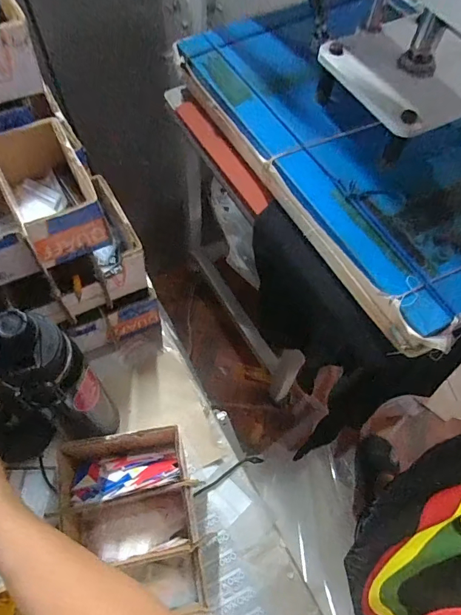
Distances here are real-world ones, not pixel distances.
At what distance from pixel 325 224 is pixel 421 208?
0.124m

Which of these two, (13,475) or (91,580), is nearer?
(91,580)

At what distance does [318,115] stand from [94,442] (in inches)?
21.76

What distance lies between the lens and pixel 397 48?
621 mm

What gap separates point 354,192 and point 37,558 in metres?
0.534

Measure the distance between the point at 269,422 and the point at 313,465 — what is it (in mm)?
365

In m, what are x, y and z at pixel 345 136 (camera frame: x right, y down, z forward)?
(0.159, -0.229, 0.625)

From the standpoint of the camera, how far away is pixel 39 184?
56.7 centimetres

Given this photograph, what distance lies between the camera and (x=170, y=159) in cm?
123.8

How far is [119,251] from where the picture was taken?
0.621 m

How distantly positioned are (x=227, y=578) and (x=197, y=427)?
0.655 ft

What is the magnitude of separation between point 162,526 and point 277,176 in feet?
1.593

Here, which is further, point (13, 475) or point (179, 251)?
point (179, 251)

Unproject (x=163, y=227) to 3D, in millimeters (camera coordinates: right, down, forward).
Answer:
(-229, -249, 1417)

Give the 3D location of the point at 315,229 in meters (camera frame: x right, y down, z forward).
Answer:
(0.108, -0.092, 0.556)

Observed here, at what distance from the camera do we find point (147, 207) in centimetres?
136.6

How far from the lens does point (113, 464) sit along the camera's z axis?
49.5 centimetres

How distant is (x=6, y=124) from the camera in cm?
55.5

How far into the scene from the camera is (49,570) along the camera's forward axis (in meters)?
0.278

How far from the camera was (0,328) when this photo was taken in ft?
1.082

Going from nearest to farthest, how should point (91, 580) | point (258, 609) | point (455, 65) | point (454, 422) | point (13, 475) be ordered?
point (91, 580) → point (258, 609) → point (13, 475) → point (455, 65) → point (454, 422)

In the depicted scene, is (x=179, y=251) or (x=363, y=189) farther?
(x=179, y=251)

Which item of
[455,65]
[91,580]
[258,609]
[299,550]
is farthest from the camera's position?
[299,550]
